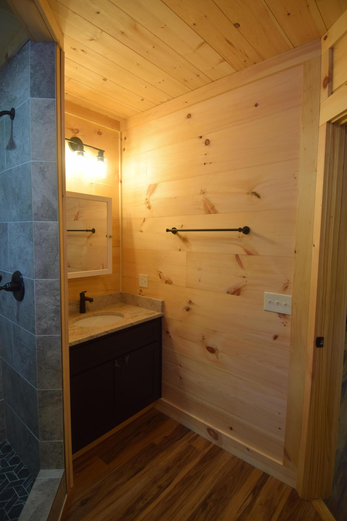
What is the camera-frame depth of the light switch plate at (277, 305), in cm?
156.3
